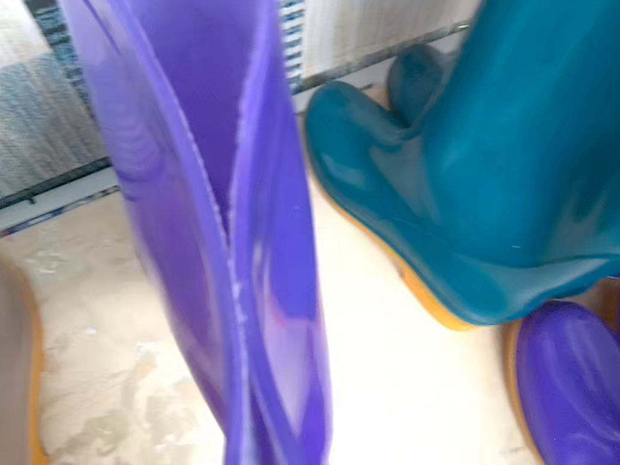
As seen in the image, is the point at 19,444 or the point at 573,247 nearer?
the point at 573,247

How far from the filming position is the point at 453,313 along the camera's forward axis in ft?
1.011

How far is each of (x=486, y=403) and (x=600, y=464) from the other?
0.239ft

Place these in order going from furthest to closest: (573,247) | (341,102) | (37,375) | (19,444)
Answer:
1. (341,102)
2. (37,375)
3. (19,444)
4. (573,247)

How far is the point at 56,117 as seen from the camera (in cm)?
32.4

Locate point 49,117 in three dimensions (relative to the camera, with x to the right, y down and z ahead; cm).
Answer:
(-21.3, -8.7, 32.1)

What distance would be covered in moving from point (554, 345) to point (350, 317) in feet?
0.478

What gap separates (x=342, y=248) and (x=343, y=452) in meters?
0.152

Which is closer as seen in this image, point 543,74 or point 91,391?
point 543,74

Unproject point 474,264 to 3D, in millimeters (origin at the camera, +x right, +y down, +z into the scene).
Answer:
(109, 21, 273)

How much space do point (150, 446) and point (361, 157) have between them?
0.845ft

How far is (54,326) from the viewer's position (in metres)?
0.309

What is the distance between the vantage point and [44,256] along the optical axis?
13.10 inches

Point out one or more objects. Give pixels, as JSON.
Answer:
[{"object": "standing purple boot", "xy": [230, 221]}]

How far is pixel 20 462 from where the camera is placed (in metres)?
0.247

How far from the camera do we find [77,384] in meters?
0.291

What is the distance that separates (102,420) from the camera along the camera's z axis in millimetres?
282

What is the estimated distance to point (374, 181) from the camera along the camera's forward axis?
1.027 feet
